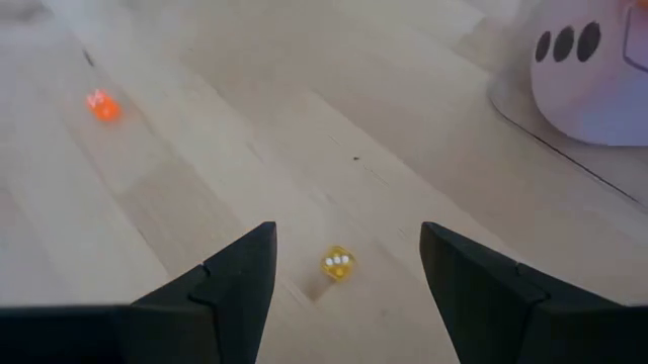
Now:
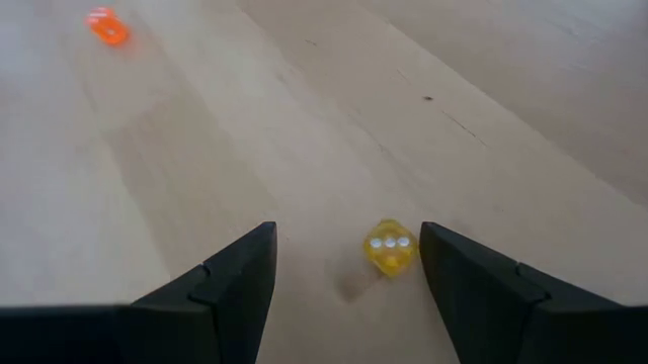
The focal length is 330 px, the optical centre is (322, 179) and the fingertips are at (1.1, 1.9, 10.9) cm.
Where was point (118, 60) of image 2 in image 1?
[114, 133]
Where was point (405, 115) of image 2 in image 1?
[340, 171]
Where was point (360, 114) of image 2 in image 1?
[310, 172]
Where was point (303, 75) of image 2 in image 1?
[265, 142]
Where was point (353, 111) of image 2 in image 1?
[304, 169]
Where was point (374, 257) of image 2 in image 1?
[327, 270]
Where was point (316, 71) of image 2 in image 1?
[274, 139]
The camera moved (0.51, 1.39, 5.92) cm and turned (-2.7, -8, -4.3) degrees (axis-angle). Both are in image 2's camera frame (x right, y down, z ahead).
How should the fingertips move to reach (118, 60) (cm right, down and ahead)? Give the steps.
Same point in image 1: (114, 133)
Lens distortion: small
Corrected for the turn = (114, 133) rotated by (2.7, 8, 4.3) degrees = (176, 108)
Disparity in x = 176 - 118 = 58 px
Pixels from centre = 176 - 322 = -146 px
Depth = (focal length * move right - pixels from centre * move ahead) / disparity = (330 * 0.51 - (-146) * 5.92) / 58 = (168.3 - (-864.32)) / 58 = 1032.62 / 58 = 17.8 cm
Right of the camera = (x - centre x) * depth / focal length = (118 - 322) * 17.8 / 330 = -11.0 cm
Down from the camera = (y - centre y) * depth / focal length = (60 - 179) * 17.8 / 330 = -6.4 cm
Offset = (right, down, depth) - fingertips = (-11.0, -6.4, 17.8) - (1.1, 1.9, 10.9) = (-12.1, -8.3, 6.9) cm
Between the fingers? no
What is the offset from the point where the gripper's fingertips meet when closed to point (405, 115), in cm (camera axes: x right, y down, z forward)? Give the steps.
Same point in image 1: (340, 171)
Lens distortion: small
Corrected for the turn = (340, 171) rotated by (2.7, 8, 4.3) degrees = (388, 158)
Disparity in y = 158 - 115 = 43 px
Pixels from centre = 158 - 179 = -21 px
Depth = (focal length * move down - pixels from centre * move ahead) / disparity = (330 * 1.39 - (-21) * 5.92) / 43 = (458.7 - (-124.32)) / 43 = 583.02 / 43 = 13.6 cm
Right of the camera = (x - centre x) * depth / focal length = (405 - 322) * 13.6 / 330 = 3.4 cm
Down from the camera = (y - centre y) * depth / focal length = (115 - 179) * 13.6 / 330 = -2.6 cm
Offset = (right, down, depth) - fingertips = (3.4, -2.6, 13.6) - (1.1, 1.9, 10.9) = (2.3, -4.5, 2.7) cm
Between the fingers? no
